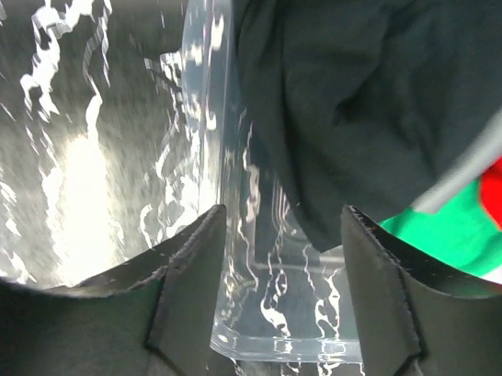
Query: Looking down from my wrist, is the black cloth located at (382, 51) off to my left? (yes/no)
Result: No
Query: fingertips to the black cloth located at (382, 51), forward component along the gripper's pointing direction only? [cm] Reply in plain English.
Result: To be level with the black cloth located at (382, 51), the gripper must still advance 13.7 cm.
